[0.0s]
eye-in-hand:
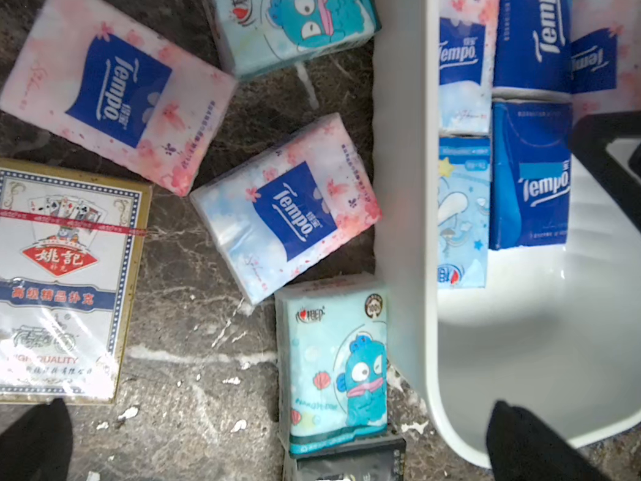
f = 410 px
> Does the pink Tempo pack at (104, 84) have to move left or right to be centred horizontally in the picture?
right
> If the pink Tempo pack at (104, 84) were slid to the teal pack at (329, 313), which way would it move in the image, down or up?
down
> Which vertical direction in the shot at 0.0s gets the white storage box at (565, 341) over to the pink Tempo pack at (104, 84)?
up
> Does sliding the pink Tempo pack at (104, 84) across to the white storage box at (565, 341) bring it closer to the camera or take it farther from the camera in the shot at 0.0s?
farther
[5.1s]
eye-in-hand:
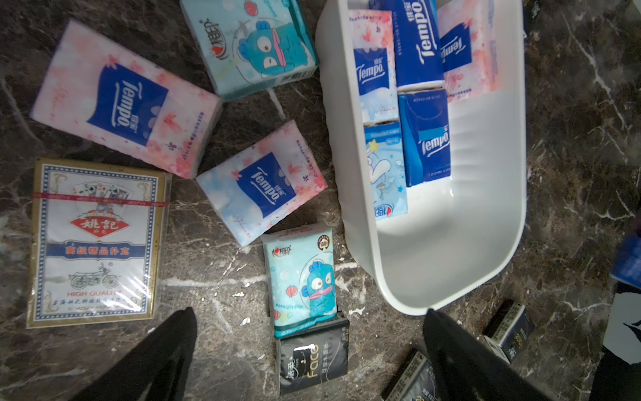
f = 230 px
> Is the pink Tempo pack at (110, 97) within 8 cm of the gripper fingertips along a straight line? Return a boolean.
False
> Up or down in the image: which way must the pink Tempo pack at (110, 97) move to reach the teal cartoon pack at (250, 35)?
up
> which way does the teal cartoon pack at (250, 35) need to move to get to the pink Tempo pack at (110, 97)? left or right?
left
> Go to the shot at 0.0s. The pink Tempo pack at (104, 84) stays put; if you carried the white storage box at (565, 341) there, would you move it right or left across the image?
left
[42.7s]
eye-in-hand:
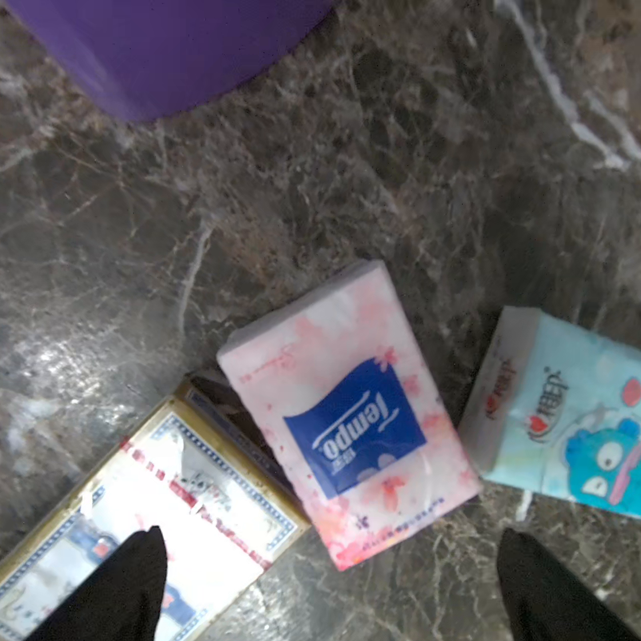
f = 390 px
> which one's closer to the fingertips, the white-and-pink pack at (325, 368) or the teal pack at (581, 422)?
white-and-pink pack
